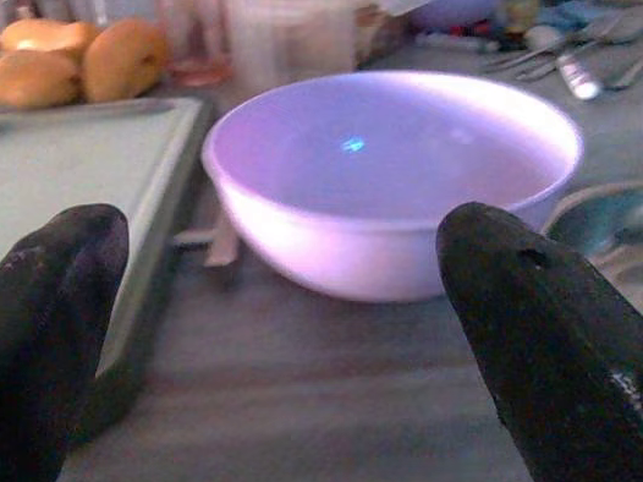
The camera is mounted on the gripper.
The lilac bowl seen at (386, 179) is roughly 11 centimeters across.
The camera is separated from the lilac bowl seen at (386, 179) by 24 centimeters.
